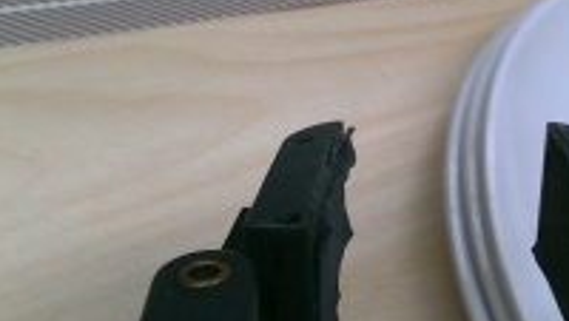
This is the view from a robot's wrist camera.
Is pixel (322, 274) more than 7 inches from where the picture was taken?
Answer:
No.
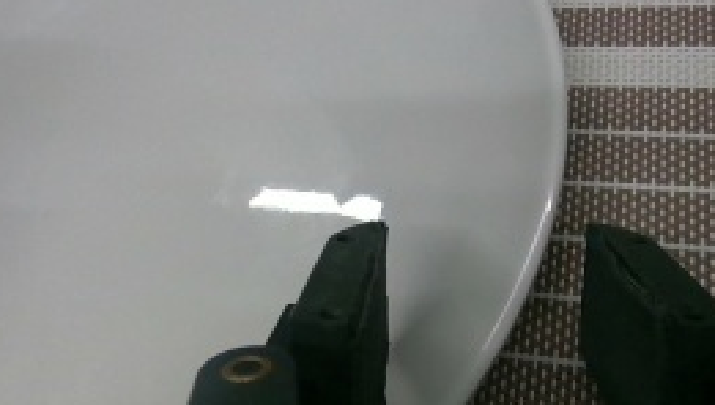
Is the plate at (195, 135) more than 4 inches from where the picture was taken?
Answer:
Yes.
